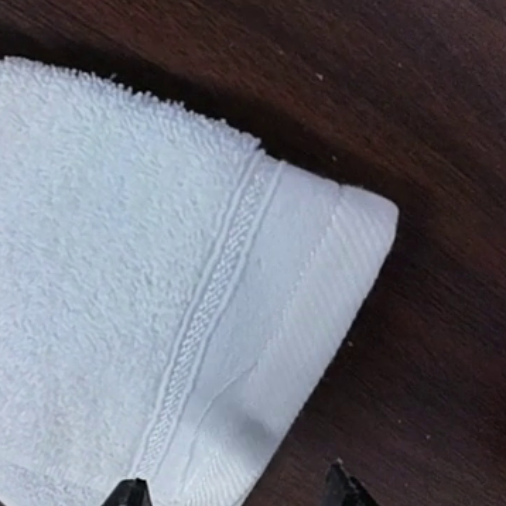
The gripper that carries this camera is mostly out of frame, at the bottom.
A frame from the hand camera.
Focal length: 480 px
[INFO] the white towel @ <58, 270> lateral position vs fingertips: 4 centimetres left.
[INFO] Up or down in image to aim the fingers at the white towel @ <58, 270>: Up.
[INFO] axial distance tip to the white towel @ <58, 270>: 3 centimetres.
